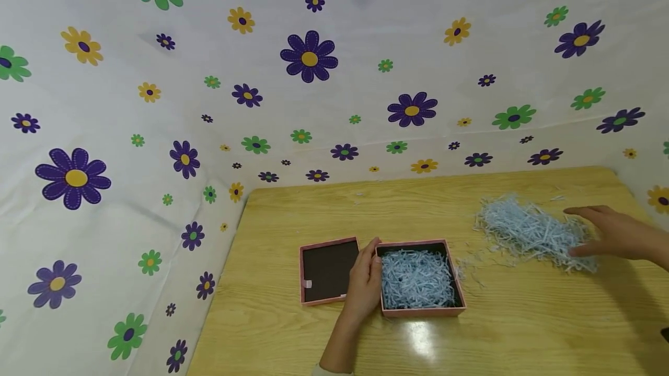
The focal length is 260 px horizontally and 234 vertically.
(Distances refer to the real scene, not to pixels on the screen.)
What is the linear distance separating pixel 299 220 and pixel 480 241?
45.7 cm

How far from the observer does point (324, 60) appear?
45.1cm

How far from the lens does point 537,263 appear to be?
1.754 ft

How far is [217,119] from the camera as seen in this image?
23.58 inches

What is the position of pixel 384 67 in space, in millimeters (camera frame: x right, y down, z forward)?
(92, -238, 458)

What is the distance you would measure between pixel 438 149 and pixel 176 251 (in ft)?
2.151

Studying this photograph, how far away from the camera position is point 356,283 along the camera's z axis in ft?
1.571

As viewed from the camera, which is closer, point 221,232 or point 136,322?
point 136,322

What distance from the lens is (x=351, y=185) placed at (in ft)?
2.548

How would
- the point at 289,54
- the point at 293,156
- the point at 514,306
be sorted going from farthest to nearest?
1. the point at 293,156
2. the point at 514,306
3. the point at 289,54

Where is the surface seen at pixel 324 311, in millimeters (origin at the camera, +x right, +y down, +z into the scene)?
(-19, 306, 571)

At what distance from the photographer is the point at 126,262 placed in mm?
447

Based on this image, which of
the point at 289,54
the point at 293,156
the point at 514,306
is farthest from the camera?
the point at 293,156

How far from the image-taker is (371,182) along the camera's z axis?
771mm

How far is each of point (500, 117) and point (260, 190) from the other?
2.251 ft

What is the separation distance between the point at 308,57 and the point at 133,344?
2.040 feet

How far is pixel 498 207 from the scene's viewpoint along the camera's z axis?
579 millimetres

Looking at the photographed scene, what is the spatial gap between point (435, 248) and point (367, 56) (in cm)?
45.1

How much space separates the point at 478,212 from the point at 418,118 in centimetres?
29.9

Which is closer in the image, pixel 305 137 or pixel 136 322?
pixel 136 322

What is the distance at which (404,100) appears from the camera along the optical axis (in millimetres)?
516

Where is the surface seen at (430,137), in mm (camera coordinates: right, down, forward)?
(226, -131, 601)
